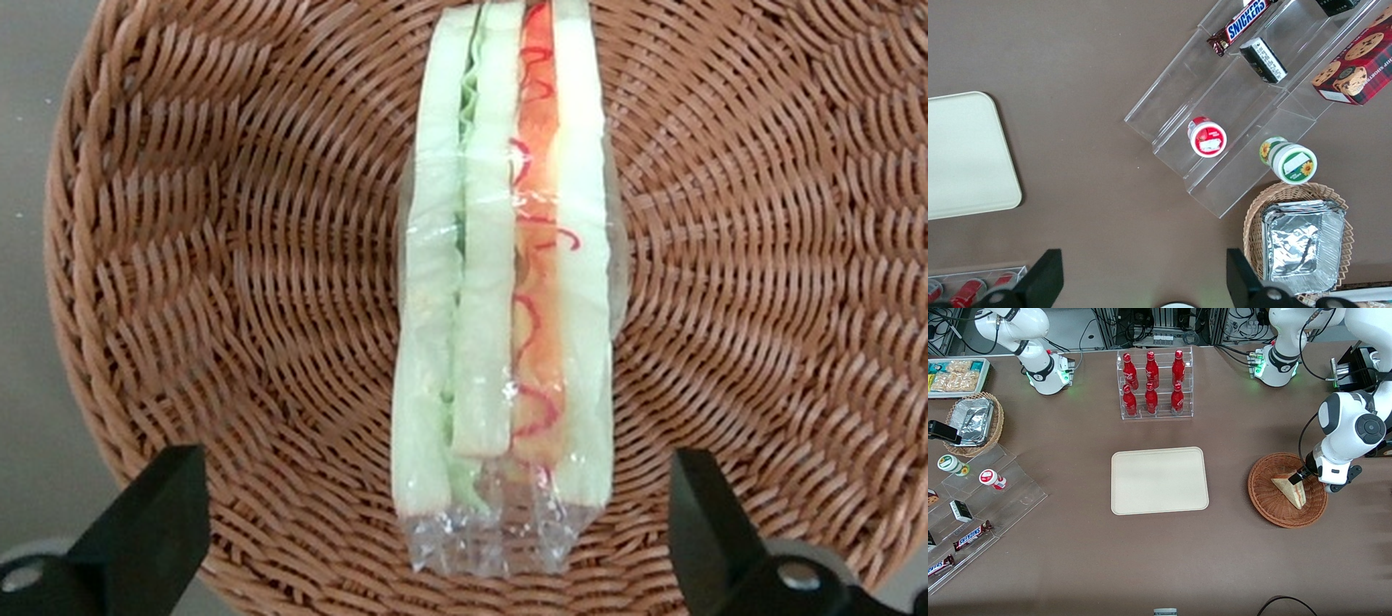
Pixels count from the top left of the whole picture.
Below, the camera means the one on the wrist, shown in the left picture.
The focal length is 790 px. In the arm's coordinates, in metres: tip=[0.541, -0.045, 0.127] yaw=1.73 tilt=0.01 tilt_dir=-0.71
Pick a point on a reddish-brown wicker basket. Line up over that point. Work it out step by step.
Reddish-brown wicker basket: pixel (820, 176)
Spot straight below the gripper: (444, 460)
Offset right in the picture ≈ 0.120 m
Offset up in the picture ≈ 0.043 m
Picture right, in the arm's axes = (cos(yaw), sin(yaw)) = (cos(1.73), sin(1.73)) = (-0.159, 0.987)
Picture up, in the arm's axes = (-sin(yaw), cos(yaw)) = (-0.987, -0.159)
Move = offset right × picture right + offset up × picture up = 0.120 × (-0.159, 0.987) + 0.043 × (-0.987, -0.159) = (-0.062, 0.112) m
New position = tip + move = (0.541, -0.045) + (-0.062, 0.112) = (0.479, 0.067) m
Length of the move = √((-0.062)² + 0.112²) = 0.128 m
Already lined up (within 0.02 m)? 0.128 ≥ 0.02, so no
